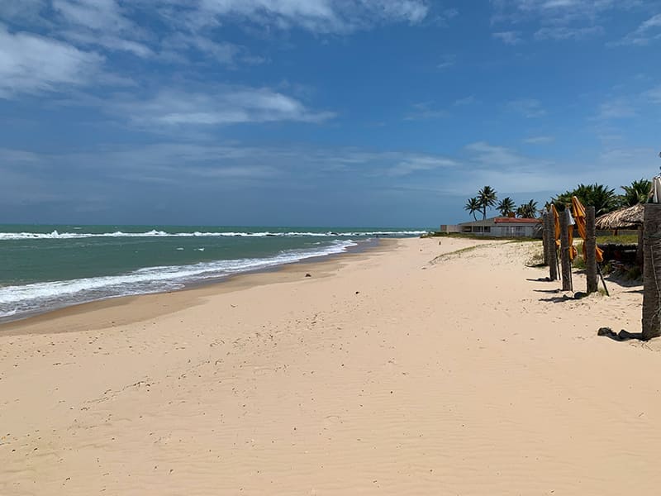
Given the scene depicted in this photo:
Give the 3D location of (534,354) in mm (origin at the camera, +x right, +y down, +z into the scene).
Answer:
(3405, 1768, 7238)

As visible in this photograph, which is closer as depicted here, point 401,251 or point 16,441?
point 16,441

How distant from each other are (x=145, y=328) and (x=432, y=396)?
28.0 feet

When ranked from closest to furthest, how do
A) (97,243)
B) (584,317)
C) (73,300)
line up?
(584,317) → (73,300) → (97,243)

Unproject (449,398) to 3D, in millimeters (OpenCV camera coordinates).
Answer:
(1544, 1963, 5660)

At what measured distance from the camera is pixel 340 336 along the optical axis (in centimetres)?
923

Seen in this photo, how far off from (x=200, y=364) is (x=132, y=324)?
5352mm

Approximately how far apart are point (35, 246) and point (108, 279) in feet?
123

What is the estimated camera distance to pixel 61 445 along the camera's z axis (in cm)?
506

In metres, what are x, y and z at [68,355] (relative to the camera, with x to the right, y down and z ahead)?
(-5.47, 2.25, 9.07)

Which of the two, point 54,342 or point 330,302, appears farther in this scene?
point 330,302

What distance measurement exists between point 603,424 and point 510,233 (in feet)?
222

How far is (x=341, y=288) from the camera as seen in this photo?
17.5 metres

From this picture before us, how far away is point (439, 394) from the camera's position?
5.80 metres

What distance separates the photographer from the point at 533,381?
6082 mm

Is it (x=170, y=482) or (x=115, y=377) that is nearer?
(x=170, y=482)

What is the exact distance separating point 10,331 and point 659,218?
15200mm

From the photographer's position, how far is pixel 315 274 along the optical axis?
80.4ft

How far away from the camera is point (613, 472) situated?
396cm

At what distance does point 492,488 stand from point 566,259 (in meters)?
10.7

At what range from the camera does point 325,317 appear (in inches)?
455

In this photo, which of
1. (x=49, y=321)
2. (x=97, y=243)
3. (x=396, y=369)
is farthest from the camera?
(x=97, y=243)

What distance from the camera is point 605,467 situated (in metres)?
4.04
